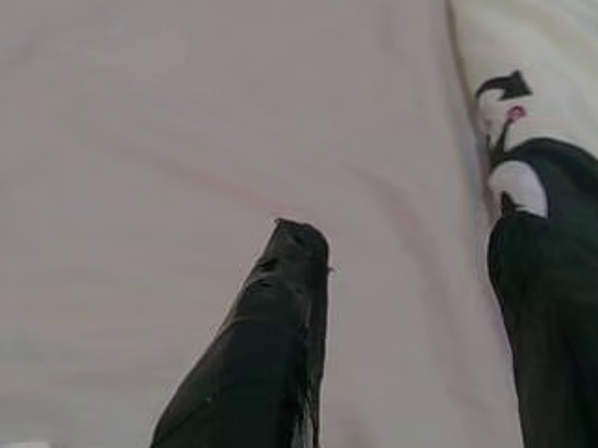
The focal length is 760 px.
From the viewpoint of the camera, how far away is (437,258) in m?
0.28

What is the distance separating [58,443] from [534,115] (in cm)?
19.6

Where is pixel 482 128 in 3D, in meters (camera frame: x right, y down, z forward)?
(0.075, -0.038, 0.298)

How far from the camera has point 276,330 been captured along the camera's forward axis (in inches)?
3.02

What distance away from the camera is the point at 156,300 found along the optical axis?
0.27 metres

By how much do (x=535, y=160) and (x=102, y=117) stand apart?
0.18 meters

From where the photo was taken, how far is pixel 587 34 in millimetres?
291

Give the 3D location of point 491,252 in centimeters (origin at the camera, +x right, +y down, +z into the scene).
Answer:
(2.8, 0.4, 10.6)

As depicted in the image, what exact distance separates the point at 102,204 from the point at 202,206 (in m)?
0.04

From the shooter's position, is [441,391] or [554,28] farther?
[554,28]

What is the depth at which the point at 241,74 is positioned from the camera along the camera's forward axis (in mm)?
329

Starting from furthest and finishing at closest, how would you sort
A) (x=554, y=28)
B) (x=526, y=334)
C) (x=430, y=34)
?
1. (x=430, y=34)
2. (x=554, y=28)
3. (x=526, y=334)

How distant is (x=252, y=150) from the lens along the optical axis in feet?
1.00

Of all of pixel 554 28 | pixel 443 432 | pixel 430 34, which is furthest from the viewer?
pixel 430 34

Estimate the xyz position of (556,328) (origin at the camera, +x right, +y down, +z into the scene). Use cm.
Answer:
(2.7, 1.1, 7.8)

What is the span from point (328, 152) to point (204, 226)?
58 mm

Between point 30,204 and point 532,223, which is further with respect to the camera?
point 30,204

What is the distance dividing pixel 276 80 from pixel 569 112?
12.4cm

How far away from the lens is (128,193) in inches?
11.68

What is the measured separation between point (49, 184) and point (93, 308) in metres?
0.06

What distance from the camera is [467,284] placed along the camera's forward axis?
0.27 m

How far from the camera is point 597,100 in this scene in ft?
0.89

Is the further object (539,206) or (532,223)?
(539,206)
